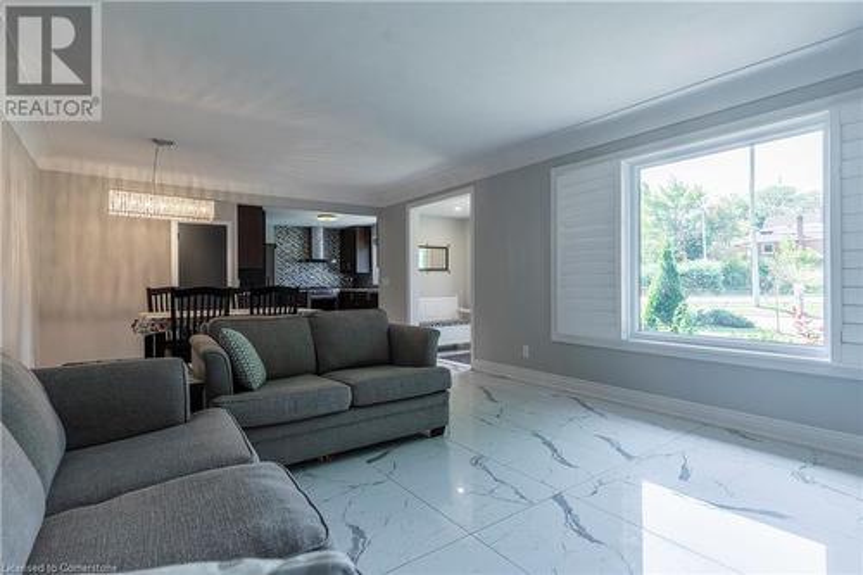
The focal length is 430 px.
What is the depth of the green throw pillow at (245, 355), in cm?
247.0
